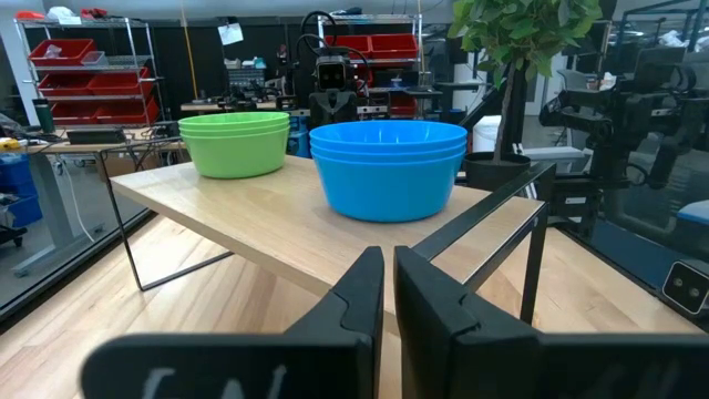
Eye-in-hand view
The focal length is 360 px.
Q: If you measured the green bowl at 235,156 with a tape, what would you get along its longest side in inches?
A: 3.8 in
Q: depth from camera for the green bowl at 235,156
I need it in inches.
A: 14.3 in
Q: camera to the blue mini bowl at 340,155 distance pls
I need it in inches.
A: 9.2 in
